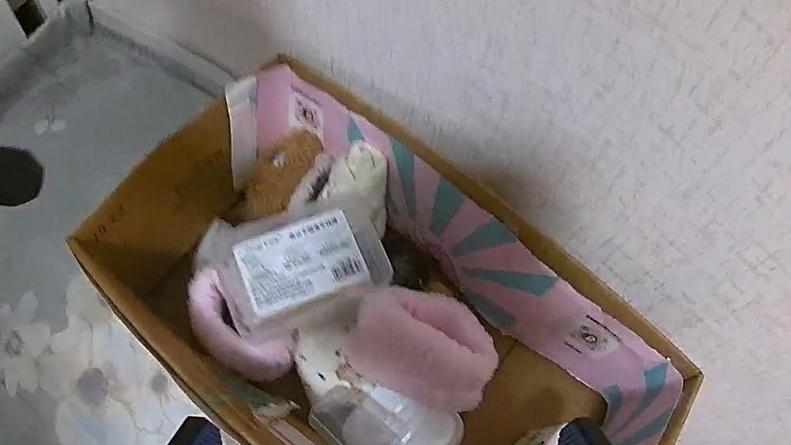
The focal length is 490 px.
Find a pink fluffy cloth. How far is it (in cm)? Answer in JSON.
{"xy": [423, 346], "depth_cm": 21.4}
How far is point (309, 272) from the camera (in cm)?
21.5
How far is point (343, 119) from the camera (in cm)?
24.1
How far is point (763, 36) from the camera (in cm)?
10.6
